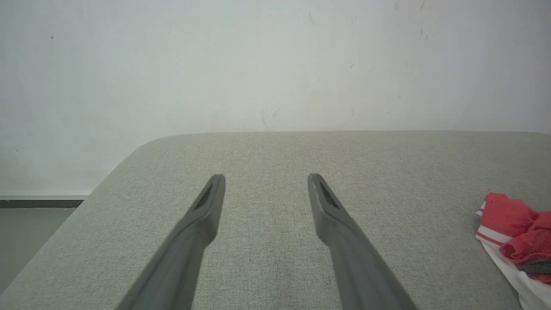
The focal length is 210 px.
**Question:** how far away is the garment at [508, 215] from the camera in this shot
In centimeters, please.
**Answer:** 20.6 cm.

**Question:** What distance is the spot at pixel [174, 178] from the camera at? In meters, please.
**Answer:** Approximately 0.337 m.

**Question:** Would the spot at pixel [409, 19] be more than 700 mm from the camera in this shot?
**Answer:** No.

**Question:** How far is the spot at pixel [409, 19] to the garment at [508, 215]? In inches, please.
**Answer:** It's about 19.6 in.

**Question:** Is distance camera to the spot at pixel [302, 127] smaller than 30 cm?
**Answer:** No.

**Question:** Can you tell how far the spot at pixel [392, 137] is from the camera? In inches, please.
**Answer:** I'd say 17.2 in.

